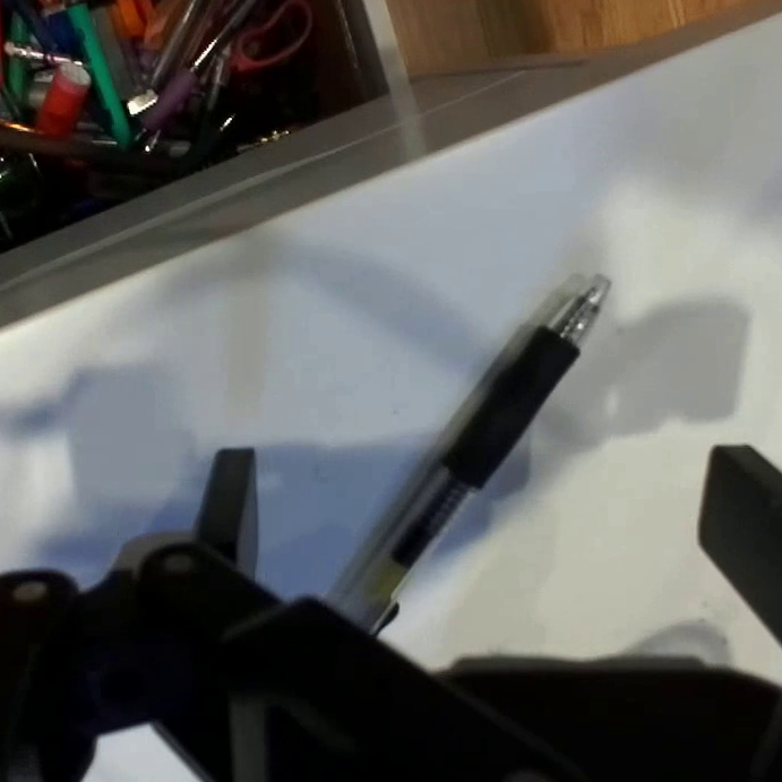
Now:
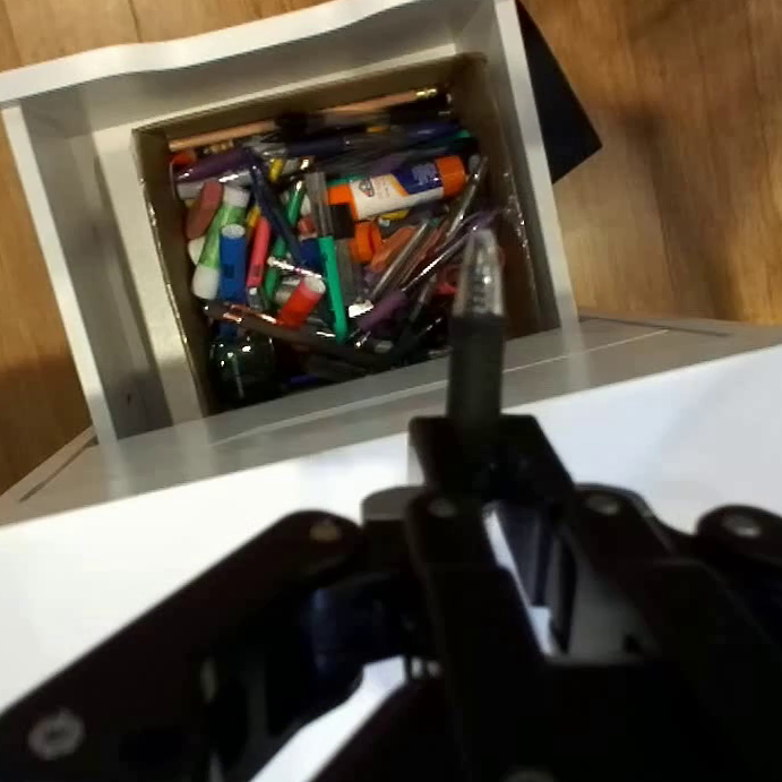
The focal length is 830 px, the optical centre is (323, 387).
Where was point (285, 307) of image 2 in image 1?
[43, 111]
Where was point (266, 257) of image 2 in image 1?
[2, 44]
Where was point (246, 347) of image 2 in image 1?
[1, 172]
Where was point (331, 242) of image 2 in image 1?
[85, 13]
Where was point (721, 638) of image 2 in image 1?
on the gripper
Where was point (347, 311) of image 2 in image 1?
[126, 107]
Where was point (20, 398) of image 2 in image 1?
out of view
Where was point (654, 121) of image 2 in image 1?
out of view
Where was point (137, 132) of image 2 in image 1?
out of view
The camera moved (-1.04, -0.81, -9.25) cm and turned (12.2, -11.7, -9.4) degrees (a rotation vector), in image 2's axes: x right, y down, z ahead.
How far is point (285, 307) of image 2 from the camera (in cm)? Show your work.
Match in image 1: (43, 111)
Lens distortion: small
With the camera's turn undone = (43, 111) rotated by (-12.2, 11.7, 9.4) degrees = (261, 279)
Parallax in y = 279 - 307 = -28 px
Pixels from centre = 279 - 387 = -108 px
Depth = (focal length * move down - pixels from centre * move ahead) / parallax = (830 * (-0.81) - (-108) * (-9.25)) / (-28) = (-672.3 - 999) / (-28) = -1671.3 / (-28) = 59.7 cm
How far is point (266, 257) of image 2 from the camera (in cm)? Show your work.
Match in image 1: (2, 44)
Lens distortion: small
With the camera's turn undone = (2, 44) rotated by (-12.2, 11.7, 9.4) degrees = (238, 219)
Parallax in y = 219 - 257 = -38 px
Pixels from centre = 219 - 387 = -168 px
Depth = (focal length * move down - pixels from centre * move ahead) / parallax = (830 * (-0.81) - (-168) * (-9.25)) / (-38) = (-672.3 - 1554) / (-38) = -2226.3 / (-38) = 58.6 cm
